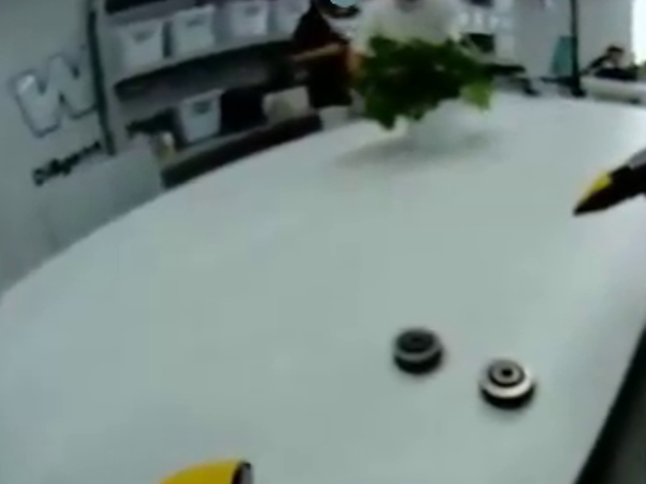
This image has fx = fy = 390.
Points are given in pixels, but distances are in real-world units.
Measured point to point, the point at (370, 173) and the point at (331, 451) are 66 centimetres apart.
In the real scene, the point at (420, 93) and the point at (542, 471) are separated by 81 centimetres, point to point.
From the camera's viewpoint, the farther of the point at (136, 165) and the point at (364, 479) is the point at (136, 165).
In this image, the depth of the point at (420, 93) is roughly 84 centimetres.
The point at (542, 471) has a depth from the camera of 20 centimetres.
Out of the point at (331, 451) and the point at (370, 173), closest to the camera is the point at (331, 451).
